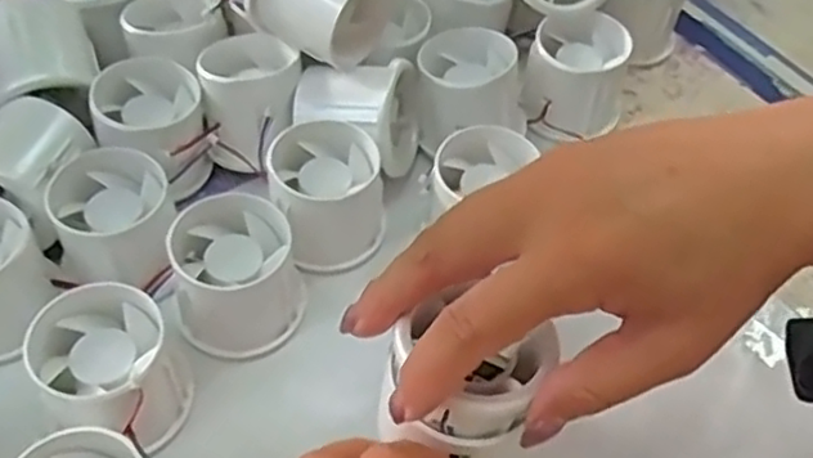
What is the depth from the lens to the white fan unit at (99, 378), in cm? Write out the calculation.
Edges: (25, 367), (190, 367)
True span parallel to the image plane ~ 6.5 cm
Span in pixels = 190 - 25 = 165 px
Focal length ~ 810 px
Depth = focal length * true span / span in pixels = 810 * 6.5 / 165 = 31.9 cm
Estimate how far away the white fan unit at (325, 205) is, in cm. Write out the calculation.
Edges: (325, 120), (325, 272)
True span parallel to the image plane ~ 7.2 cm
Span in pixels = 272 - 120 = 152 px
Depth = focal length * true span / span in pixels = 810 * 7.2 / 152 = 38.4 cm
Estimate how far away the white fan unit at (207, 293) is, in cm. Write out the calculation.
Edges: (236, 192), (236, 359)
True span parallel to the image plane ~ 7.3 cm
Span in pixels = 359 - 192 = 167 px
Depth = focal length * true span / span in pixels = 810 * 7.3 / 167 = 35.4 cm
